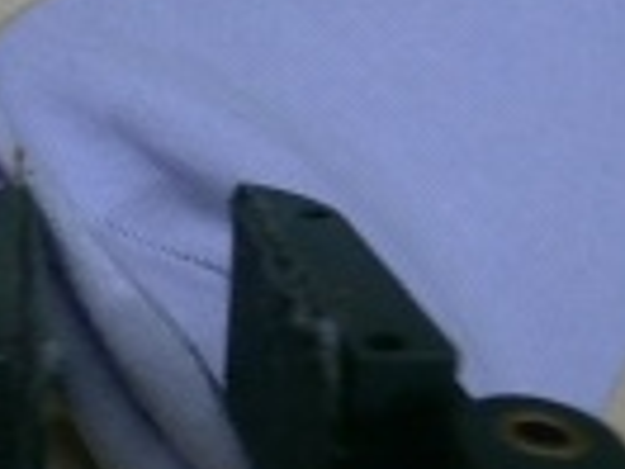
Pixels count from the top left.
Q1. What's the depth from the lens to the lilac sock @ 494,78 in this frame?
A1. Around 15.5 centimetres.

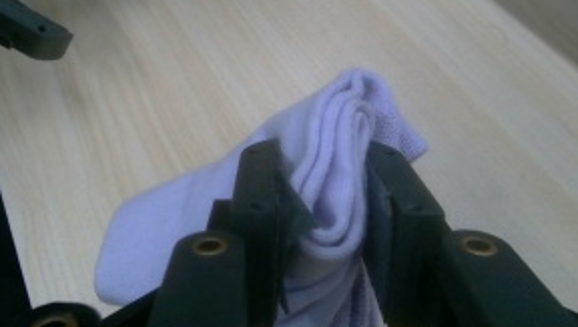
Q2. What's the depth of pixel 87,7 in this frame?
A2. Around 22.9 centimetres.

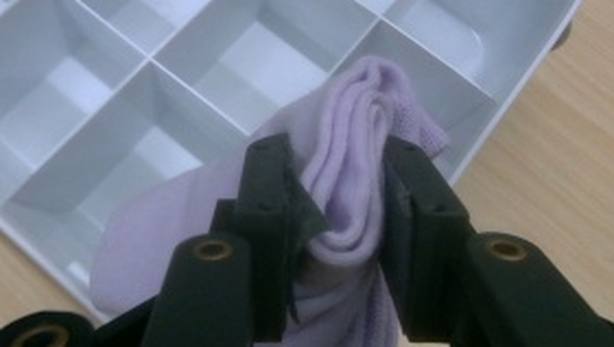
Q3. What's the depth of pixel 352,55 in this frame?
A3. Around 21.3 centimetres.

